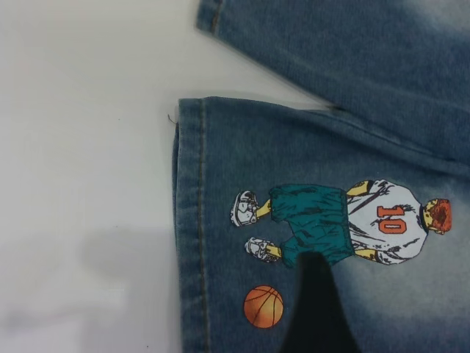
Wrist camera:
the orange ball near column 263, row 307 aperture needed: 27 mm
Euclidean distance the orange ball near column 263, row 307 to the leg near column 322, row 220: 74 mm
